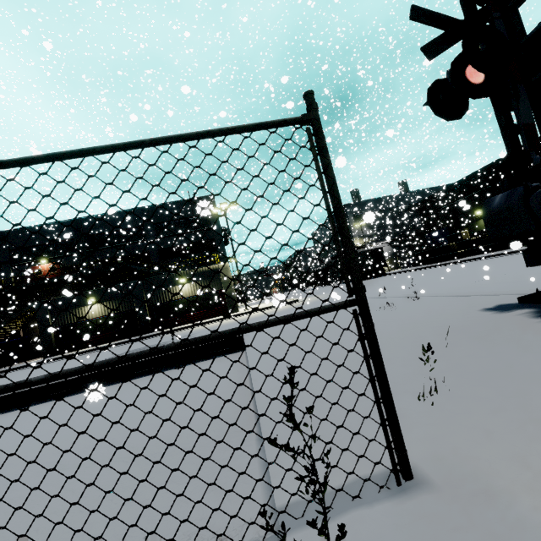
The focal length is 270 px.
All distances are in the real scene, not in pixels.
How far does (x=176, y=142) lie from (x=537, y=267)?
13.6m

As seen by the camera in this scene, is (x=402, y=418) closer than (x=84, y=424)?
Yes

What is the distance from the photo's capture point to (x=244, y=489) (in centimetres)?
171

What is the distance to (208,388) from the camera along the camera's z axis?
206 inches

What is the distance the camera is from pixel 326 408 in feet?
7.45

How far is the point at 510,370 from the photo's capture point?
219 cm

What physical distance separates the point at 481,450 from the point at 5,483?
412 centimetres

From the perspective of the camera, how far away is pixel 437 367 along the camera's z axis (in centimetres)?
258

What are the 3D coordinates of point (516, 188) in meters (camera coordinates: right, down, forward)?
(3.47, -1.15, 3.82)

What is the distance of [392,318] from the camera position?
17.9ft

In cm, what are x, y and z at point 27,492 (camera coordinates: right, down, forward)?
(-215, 196, 239)

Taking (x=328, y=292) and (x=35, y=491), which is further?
(x=328, y=292)

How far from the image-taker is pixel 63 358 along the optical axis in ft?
65.7

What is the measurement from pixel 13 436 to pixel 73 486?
173 inches

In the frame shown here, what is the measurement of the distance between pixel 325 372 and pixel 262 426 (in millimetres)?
1212

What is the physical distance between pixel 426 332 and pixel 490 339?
86 cm

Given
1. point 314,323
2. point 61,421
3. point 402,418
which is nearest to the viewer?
point 402,418

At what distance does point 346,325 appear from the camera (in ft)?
19.3

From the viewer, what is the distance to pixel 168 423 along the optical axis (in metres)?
3.98

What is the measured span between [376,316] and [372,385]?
200 inches

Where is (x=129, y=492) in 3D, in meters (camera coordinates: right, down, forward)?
(-1.04, 1.64, 2.00)

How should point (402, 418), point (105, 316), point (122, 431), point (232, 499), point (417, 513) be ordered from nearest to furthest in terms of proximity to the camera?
point (417, 513), point (232, 499), point (402, 418), point (122, 431), point (105, 316)
